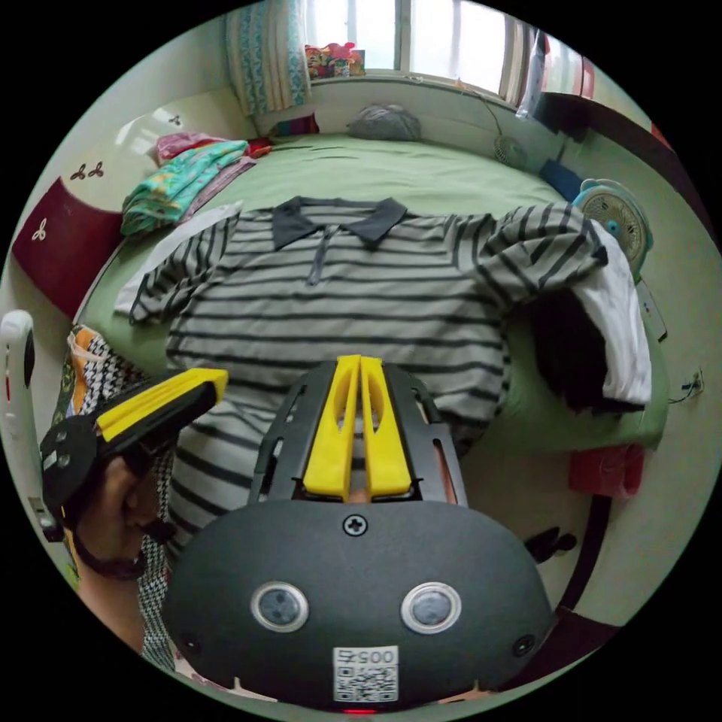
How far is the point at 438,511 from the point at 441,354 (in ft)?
0.723

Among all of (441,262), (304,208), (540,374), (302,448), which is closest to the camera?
(302,448)

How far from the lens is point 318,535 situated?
0.042m

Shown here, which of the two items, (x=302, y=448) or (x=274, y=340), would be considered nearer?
(x=302, y=448)

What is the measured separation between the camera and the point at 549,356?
0.729ft

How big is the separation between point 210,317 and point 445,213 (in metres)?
0.512

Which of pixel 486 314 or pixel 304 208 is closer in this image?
pixel 486 314

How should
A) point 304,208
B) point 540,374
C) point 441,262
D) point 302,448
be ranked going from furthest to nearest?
point 304,208 → point 441,262 → point 540,374 → point 302,448

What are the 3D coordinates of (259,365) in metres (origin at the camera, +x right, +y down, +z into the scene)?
(-0.141, 0.000, 0.266)

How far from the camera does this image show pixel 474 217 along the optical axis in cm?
31.4

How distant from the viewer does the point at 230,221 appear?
1.140ft

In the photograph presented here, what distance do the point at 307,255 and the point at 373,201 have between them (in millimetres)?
231

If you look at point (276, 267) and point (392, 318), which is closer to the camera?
point (392, 318)

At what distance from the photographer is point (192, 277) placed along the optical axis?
312 millimetres

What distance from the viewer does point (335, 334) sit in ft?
0.864

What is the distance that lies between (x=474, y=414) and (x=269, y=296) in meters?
0.321

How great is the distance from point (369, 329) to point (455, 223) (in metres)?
0.276

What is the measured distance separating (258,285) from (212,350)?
0.127m

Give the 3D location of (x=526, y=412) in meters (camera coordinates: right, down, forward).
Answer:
(0.221, 0.063, 0.231)

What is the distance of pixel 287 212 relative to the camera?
0.355m

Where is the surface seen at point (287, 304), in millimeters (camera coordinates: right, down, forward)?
(-109, -88, 282)

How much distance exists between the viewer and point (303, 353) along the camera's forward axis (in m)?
0.261

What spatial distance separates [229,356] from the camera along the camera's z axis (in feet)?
0.892
